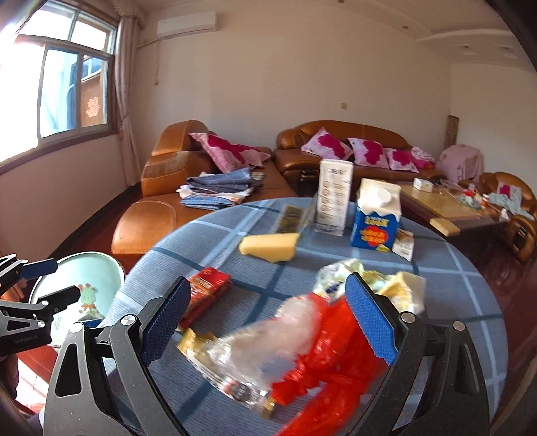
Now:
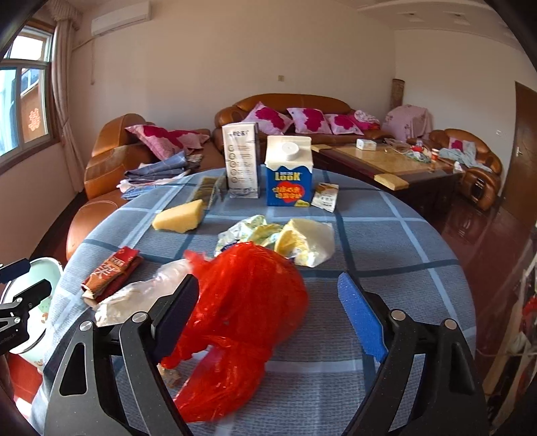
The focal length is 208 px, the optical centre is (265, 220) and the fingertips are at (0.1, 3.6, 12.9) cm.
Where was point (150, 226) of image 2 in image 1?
[235, 248]
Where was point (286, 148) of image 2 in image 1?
[380, 195]
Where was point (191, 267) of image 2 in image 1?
[315, 310]
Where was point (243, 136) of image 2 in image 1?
[340, 175]
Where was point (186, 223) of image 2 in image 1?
[280, 254]
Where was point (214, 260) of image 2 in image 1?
[335, 304]
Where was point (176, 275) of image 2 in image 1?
[307, 318]
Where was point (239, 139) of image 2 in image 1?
[335, 177]
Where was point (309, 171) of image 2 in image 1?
[396, 220]
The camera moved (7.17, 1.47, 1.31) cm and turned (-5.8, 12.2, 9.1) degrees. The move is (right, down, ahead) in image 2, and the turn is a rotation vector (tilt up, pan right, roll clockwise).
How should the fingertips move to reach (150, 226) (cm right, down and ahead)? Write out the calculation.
Same point in image 1: (235, 248)
Lens distortion: too large to triangulate
Depth by eye ≈ 28.7 cm
Right of the camera ≈ -17.9 cm
Down from the camera ≈ 1.0 cm
Offset = (right, down, depth) − fingertips = (-17.9, 1.0, 28.7) − (0.1, 3.6, 12.9) = (-18.0, -2.6, 15.8) cm
Between the fingers? no
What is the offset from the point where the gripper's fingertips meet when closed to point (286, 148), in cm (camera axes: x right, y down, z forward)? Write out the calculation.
Same point in image 1: (380, 195)
Lens distortion: too large to triangulate
Depth by eye ≈ 28.9 cm
Right of the camera ≈ 3.0 cm
Down from the camera ≈ -10.4 cm
Offset = (right, down, depth) − fingertips = (3.0, -10.4, 28.9) − (0.1, 3.6, 12.9) = (2.9, -14.0, 16.0) cm
Between the fingers? no
